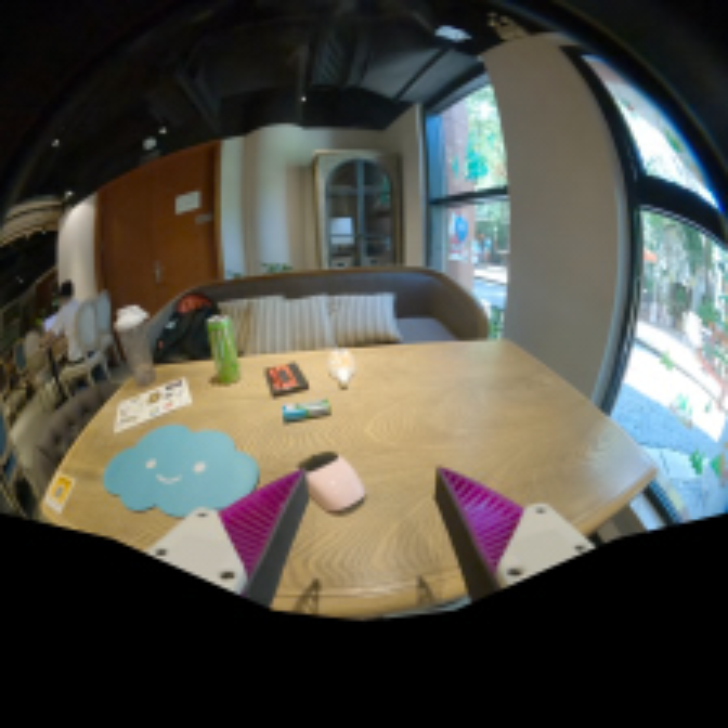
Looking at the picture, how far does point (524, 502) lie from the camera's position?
0.292m

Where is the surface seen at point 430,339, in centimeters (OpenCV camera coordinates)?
(31.6, -11.3, 133.7)

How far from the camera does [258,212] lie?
99.58 inches

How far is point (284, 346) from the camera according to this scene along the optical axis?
1.298 metres

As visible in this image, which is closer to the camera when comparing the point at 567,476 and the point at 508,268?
the point at 567,476

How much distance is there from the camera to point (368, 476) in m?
0.363

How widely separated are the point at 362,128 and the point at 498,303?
2.603 m

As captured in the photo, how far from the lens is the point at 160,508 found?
0.275 meters

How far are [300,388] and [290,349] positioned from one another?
30.21 inches

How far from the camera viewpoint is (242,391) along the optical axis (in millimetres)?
572

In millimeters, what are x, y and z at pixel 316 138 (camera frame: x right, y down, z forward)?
(-528, -2497, 2369)

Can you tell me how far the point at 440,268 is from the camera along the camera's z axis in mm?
2387

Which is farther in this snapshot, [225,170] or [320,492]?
[225,170]

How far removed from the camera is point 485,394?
0.540 m

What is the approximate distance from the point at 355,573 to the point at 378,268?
1.625 metres

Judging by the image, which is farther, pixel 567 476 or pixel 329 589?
pixel 567 476

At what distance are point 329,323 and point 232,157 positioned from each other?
254.9cm

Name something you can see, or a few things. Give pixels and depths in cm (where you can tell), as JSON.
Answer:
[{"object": "round light-blue mat", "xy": [177, 472], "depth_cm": 34.2}, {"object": "pale pink-white mouse", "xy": [333, 482], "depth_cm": 32.0}, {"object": "sofa", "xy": [329, 284], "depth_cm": 161.7}, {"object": "green bottle", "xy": [222, 342], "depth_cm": 56.8}, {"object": "wooden table", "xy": [456, 407], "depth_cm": 50.2}, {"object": "person", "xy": [69, 320]}]
